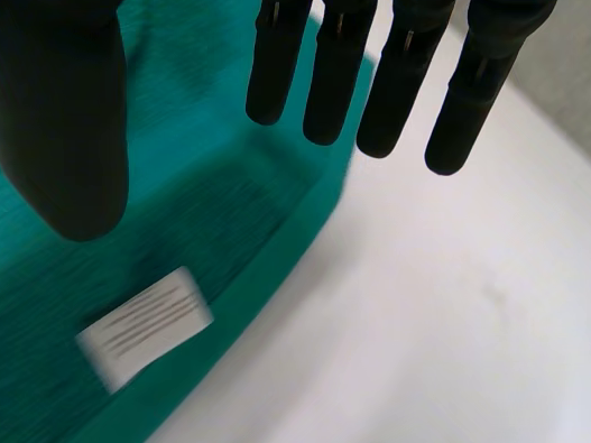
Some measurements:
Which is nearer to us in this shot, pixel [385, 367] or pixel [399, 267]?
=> pixel [385, 367]
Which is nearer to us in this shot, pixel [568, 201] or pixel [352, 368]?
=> pixel [352, 368]
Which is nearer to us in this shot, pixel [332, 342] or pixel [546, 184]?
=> pixel [332, 342]
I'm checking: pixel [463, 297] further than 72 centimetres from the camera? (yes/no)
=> no
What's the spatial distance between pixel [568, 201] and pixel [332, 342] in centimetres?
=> roughly 37.8 centimetres
